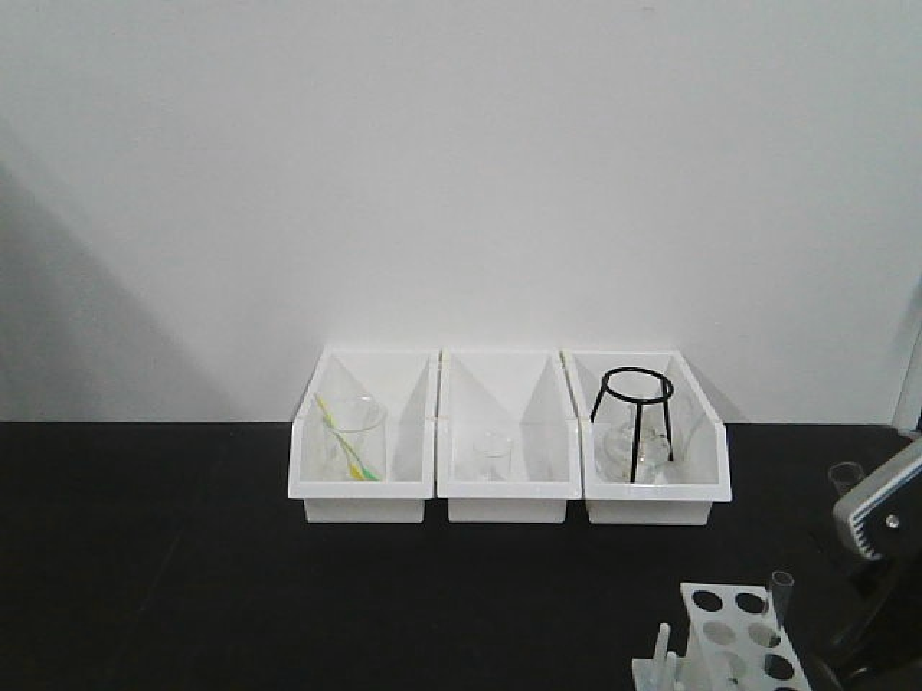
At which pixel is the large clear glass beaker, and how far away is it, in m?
(350, 426), 0.958 m
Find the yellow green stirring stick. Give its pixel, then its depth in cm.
(357, 468), 86.3 cm
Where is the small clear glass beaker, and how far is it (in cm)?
(491, 448), 90.4 cm
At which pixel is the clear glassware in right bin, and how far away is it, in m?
(633, 446), 0.858 m
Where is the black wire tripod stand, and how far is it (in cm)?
(604, 389), 92.7 cm
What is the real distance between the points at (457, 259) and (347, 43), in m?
0.278
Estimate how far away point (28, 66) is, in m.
0.790
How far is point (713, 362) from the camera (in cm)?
94.8
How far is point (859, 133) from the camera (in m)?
0.821
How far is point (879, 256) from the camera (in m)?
0.882
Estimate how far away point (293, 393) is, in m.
0.962
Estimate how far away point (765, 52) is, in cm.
78.8
